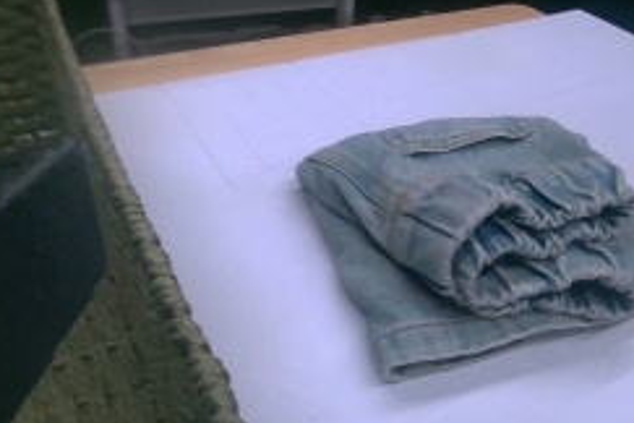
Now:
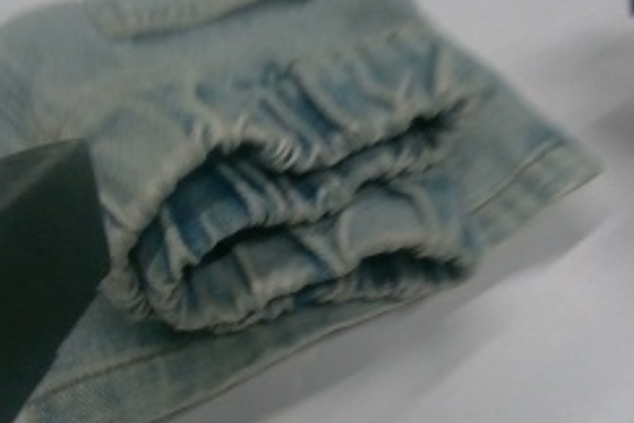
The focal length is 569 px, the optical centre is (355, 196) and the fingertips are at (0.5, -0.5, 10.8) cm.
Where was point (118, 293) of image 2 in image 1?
[445, 274]
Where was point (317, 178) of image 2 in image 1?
[543, 235]
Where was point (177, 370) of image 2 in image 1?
[460, 333]
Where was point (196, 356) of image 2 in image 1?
[470, 329]
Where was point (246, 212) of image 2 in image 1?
[514, 242]
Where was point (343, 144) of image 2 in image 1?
[562, 216]
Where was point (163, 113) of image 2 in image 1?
[471, 185]
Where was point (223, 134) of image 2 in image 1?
[506, 198]
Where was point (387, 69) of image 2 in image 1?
[583, 179]
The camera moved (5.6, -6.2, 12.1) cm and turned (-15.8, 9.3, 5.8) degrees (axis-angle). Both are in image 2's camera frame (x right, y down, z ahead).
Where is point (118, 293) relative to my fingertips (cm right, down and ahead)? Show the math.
Same point in image 1: (445, 274)
Lens distortion: small
Without the rotation = (445, 274) rotated by (15.8, -9.3, -5.8) degrees = (351, 111)
Disparity in x = 351 - 118 = 233 px
Pixels from centre = 351 - 355 = -4 px
Depth = (focal length · move right - pixels from centre · move ahead) / disparity = (569 · 5.6 - (-4) · 12.1) / 233 = (3186.4 - (-48.4)) / 233 = 3234.8 / 233 = 13.9 cm
Right of the camera = (x - centre x) · depth / focal length = (118 - 355) · 13.9 / 569 = -5.8 cm
Down from the camera = (y - centre y) · depth / focal length = (293 - 196) · 13.9 / 569 = 2.4 cm
From the fingertips = (right, down, depth) - fingertips = (-5.8, 2.4, 13.9) - (0.5, -0.5, 10.8) = (-6.3, 2.9, 3.1) cm
Between the fingers? no
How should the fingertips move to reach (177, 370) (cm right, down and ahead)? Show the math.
Same point in image 1: (460, 333)
Lens distortion: small
Without the rotation = (460, 333) rotated by (15.8, -9.3, -5.8) degrees = (370, 166)
Disparity in y = 166 - 370 = -204 px
Pixels from centre = 166 - 196 = -30 px
Depth = (focal length · move down - pixels from centre · move ahead) / disparity = (569 · (-6.2) - (-30) · 12.1) / (-204) = (-3527.8 - (-363)) / (-204) = -3164.8 / (-204) = 15.5 cm
Right of the camera = (x - centre x) · depth / focal length = (177 - 355) · 15.5 / 569 = -4.8 cm
Down from the camera = (y - centre y) · depth / focal length = (370 - 196) · 15.5 / 569 = 4.7 cm
From the fingertips = (right, down, depth) - fingertips = (-4.8, 4.7, 15.5) - (0.5, -0.5, 10.8) = (-5.3, 5.2, 4.7) cm
Between the fingers? no
